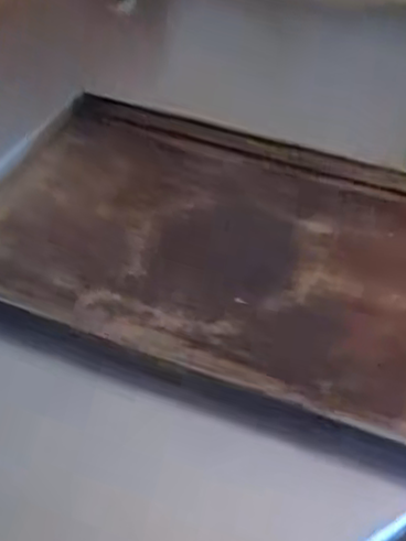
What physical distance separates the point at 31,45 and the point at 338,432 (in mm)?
1120

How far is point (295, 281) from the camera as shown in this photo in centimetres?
90.0

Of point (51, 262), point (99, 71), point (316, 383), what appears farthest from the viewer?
point (99, 71)

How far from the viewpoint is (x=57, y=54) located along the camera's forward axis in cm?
157.3

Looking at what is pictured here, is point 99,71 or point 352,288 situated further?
point 99,71

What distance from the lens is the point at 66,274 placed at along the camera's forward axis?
86.4 cm

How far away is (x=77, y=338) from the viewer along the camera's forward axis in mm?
783

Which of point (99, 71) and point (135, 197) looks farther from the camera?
point (99, 71)

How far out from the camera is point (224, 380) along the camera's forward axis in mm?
752

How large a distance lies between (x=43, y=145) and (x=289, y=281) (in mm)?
355

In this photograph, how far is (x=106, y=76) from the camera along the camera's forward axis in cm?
158.6

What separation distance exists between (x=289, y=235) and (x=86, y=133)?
0.295 metres

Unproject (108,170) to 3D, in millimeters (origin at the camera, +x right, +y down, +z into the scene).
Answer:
(-116, -123, 1000)

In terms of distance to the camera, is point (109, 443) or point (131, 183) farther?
point (109, 443)

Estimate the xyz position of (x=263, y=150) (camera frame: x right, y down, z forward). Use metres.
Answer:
(0.075, -0.151, 1.039)

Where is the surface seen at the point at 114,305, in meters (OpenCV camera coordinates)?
(-0.092, 0.036, 0.830)

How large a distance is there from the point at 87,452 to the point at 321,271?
25.98 inches

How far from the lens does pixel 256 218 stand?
979 mm

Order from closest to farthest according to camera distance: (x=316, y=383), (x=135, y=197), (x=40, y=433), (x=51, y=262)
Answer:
(x=316, y=383)
(x=51, y=262)
(x=135, y=197)
(x=40, y=433)

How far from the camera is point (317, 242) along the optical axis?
93.3 cm

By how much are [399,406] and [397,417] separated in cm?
1.1

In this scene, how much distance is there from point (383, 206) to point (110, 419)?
2.058ft

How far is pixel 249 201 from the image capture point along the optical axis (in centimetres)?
99.5
